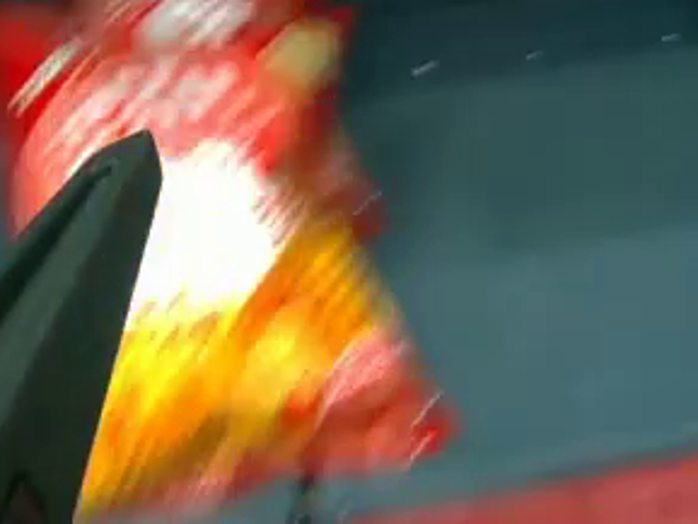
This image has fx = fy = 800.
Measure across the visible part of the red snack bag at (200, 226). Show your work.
Real size ≈ 14.7 cm
Edges: (156, 56), (265, 476)
Apparent size = √((265 − 156)² + (476 − 56)²) = 434 px
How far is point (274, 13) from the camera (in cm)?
34.7
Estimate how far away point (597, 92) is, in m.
0.474
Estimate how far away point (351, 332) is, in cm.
26.2
